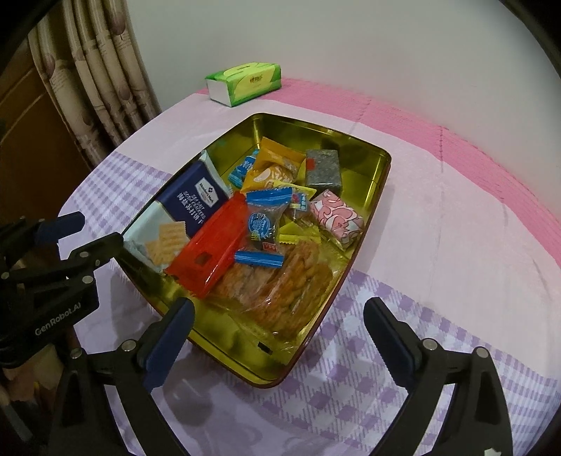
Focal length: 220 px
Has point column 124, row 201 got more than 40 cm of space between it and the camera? no
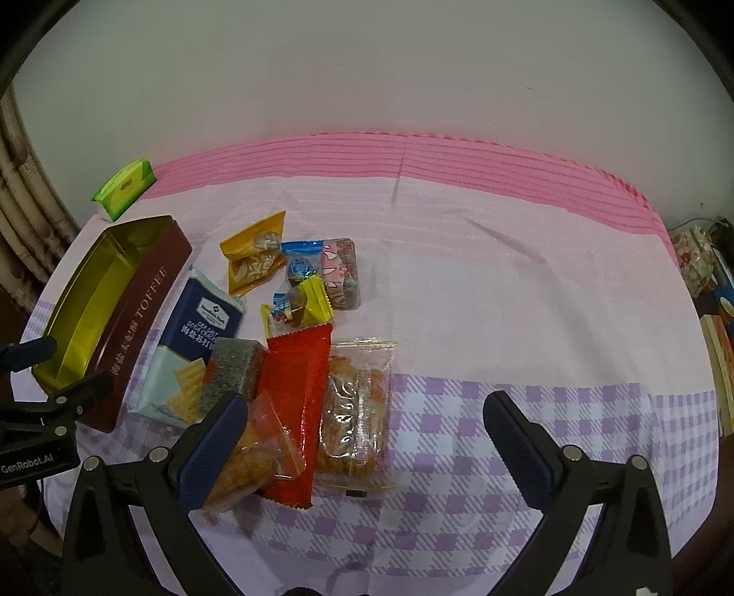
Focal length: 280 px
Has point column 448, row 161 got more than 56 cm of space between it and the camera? no
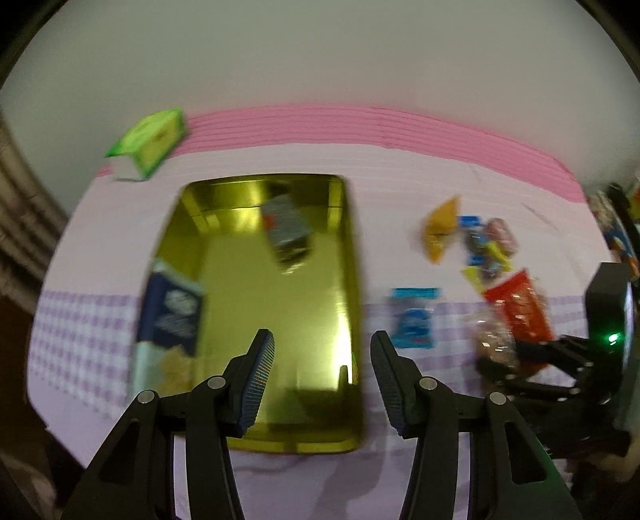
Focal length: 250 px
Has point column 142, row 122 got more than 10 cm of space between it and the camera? yes
